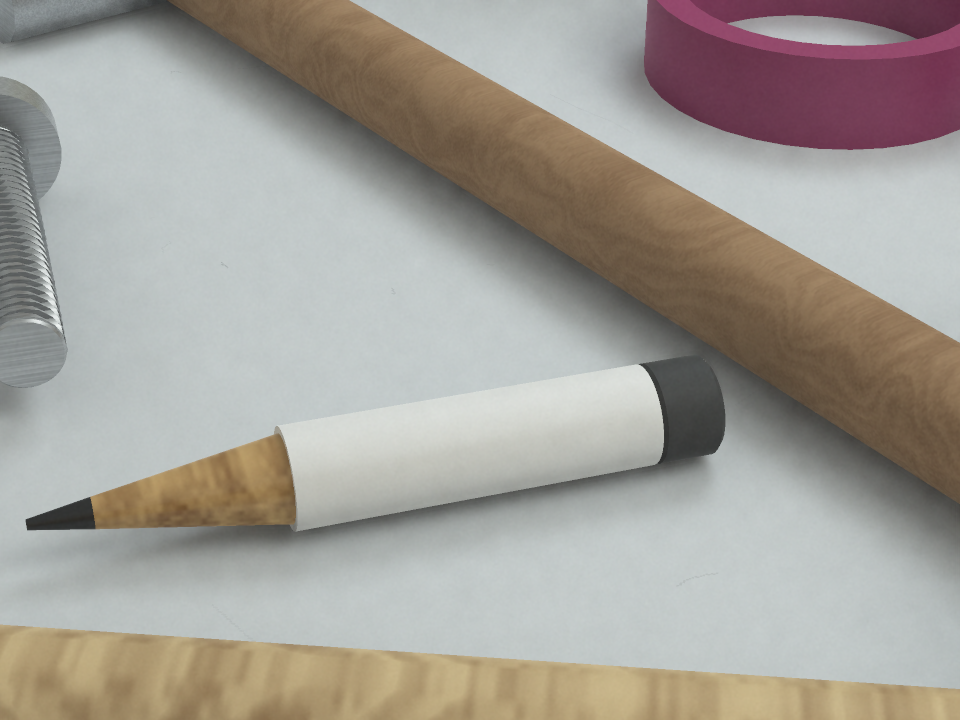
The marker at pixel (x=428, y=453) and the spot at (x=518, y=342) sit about 6 cm from each other.
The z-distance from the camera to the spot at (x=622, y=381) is 34 cm.
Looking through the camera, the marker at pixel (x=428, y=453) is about 33 cm away.
